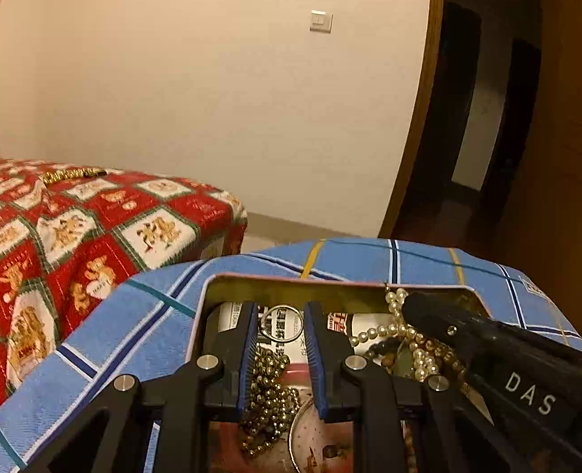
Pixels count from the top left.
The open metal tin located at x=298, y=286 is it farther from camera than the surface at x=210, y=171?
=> No.
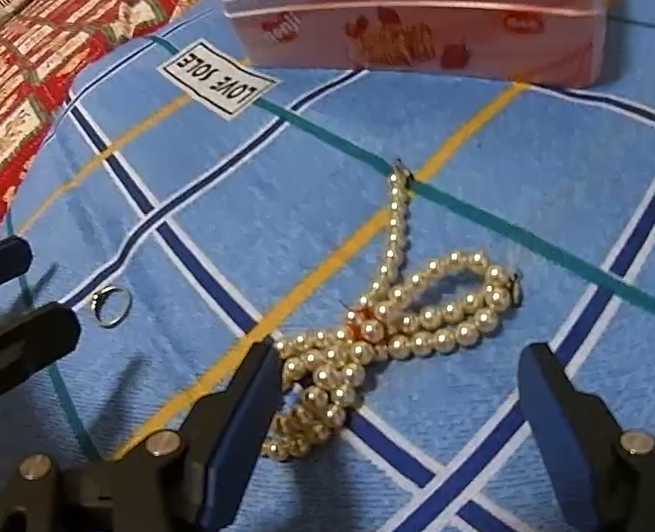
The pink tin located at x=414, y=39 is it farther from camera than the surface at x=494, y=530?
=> Yes.
